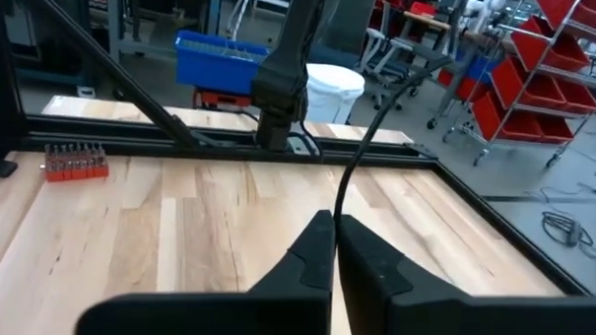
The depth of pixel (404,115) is 3.479m.
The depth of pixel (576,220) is 2.370m.
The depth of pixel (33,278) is 0.287m.
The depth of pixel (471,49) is 2.999m.
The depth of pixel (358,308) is 0.076m.
